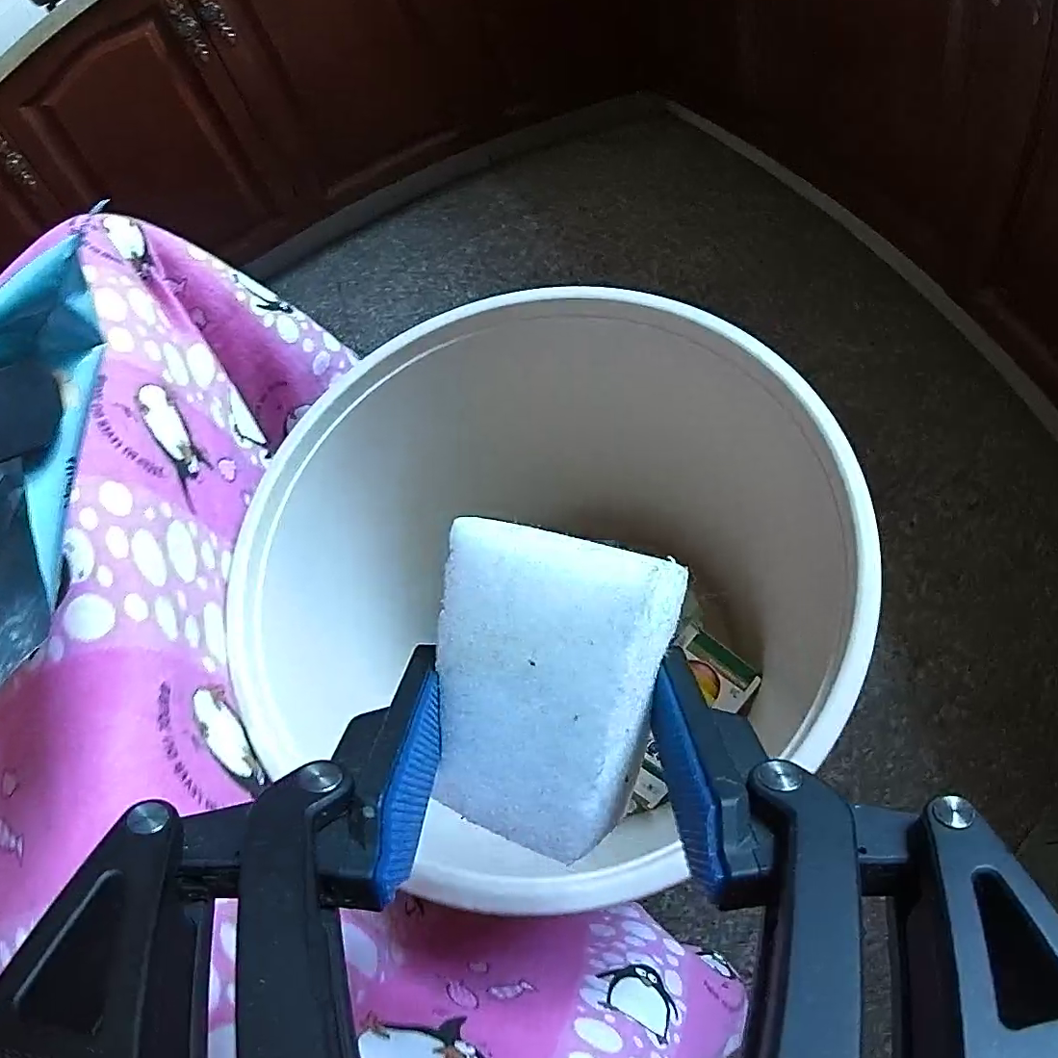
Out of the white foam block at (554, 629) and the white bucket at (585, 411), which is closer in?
The white foam block
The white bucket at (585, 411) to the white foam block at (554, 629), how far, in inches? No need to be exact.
9 in
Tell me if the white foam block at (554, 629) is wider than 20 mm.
Yep
